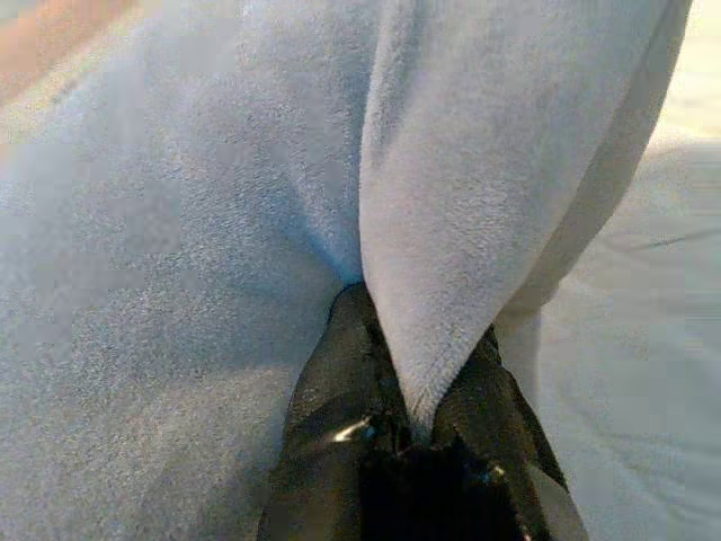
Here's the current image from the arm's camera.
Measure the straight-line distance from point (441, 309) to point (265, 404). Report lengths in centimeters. 3
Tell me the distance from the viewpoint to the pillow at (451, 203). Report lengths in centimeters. 7
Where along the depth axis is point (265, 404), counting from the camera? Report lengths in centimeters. 8
